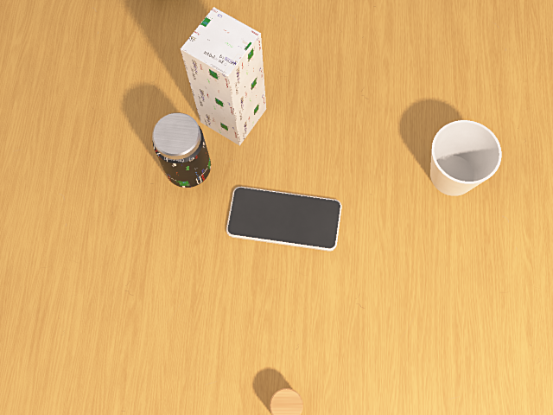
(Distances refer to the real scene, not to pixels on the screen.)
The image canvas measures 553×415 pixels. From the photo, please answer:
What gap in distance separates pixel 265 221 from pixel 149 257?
165mm

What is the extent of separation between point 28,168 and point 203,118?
10.19 inches

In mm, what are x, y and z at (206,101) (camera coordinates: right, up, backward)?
(-92, 140, -920)

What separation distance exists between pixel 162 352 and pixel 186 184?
0.228 metres

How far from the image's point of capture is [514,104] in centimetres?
100.9

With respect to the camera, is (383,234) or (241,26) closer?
(241,26)

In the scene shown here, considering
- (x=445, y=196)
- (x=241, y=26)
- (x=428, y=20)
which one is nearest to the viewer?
(x=241, y=26)

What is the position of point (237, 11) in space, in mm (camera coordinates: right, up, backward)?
(-60, 301, -1069)

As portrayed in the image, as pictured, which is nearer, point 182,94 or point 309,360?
point 309,360

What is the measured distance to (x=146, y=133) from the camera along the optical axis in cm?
100.5

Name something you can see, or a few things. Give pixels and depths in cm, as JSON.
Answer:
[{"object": "cup", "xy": [463, 156], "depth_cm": 97.5}, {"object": "box", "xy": [226, 74], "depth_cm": 80.9}]

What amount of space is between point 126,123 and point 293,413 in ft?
1.559

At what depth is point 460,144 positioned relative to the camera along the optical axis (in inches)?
37.63

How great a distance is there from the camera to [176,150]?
0.871 meters

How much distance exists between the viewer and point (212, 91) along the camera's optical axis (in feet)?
2.880

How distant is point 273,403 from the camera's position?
831mm

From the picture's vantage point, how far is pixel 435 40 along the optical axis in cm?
104.6

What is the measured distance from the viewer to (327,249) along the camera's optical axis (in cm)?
93.6
